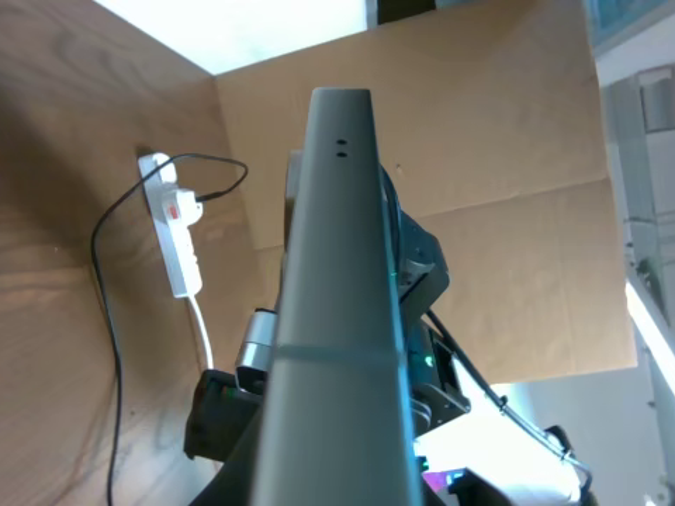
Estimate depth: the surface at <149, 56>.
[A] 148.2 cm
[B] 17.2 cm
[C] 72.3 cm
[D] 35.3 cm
[C]
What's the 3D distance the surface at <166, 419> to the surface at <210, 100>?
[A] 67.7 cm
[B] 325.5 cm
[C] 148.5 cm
[A]
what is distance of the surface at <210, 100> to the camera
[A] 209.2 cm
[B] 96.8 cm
[B]
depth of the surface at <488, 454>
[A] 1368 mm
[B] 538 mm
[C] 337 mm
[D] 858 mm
[C]
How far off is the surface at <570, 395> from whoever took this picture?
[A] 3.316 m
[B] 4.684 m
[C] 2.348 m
[A]
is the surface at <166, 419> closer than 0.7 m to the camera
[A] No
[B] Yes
[B]
